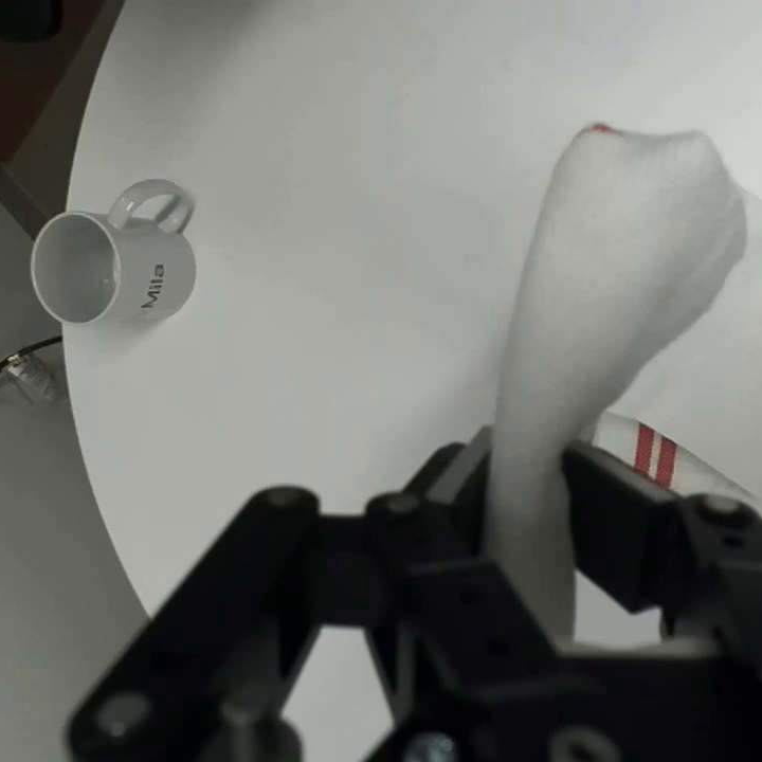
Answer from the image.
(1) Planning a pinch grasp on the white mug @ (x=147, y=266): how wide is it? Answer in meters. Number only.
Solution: 0.121
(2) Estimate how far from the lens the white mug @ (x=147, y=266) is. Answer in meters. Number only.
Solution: 0.593
